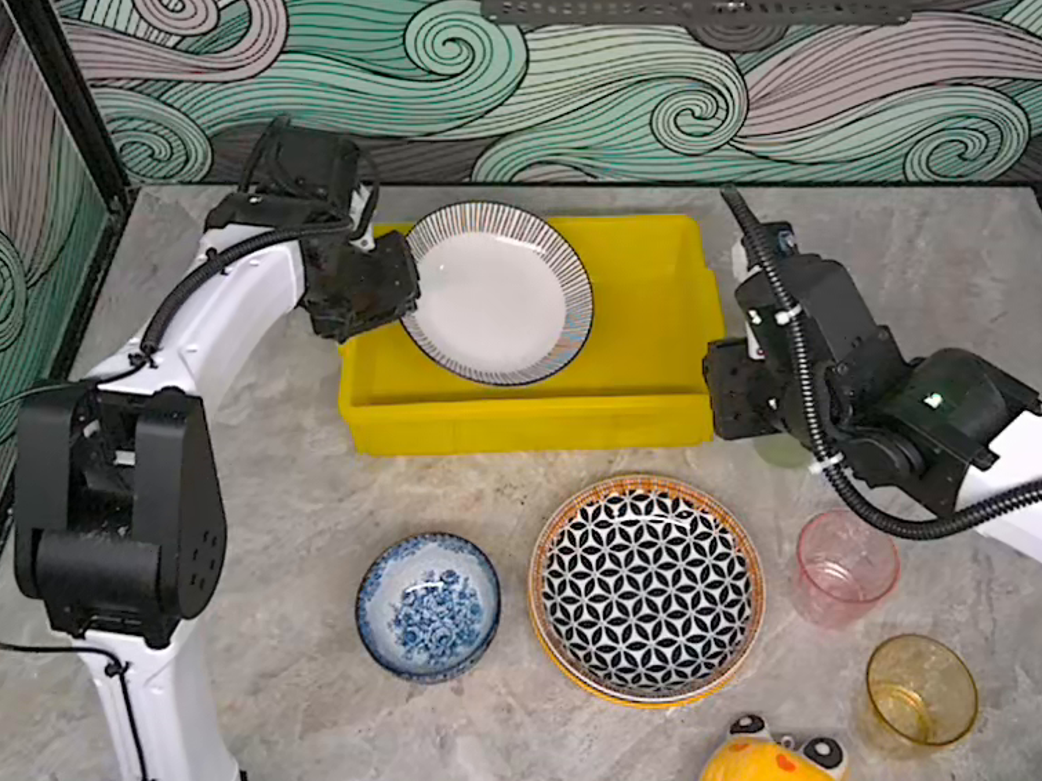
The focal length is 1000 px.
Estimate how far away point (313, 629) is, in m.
0.89
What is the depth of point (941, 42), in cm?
111.0
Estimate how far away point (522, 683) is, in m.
0.86
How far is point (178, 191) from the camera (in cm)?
124.3
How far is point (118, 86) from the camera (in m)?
1.16
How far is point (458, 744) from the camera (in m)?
0.82
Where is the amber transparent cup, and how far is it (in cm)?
(919, 696), 83.7 cm
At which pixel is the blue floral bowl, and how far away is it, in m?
(429, 606), 0.855 m
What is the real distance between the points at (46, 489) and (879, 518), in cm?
43.8
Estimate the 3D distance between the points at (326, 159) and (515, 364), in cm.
27.9
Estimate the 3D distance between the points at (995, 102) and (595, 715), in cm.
83.6
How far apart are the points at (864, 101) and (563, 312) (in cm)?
46.8
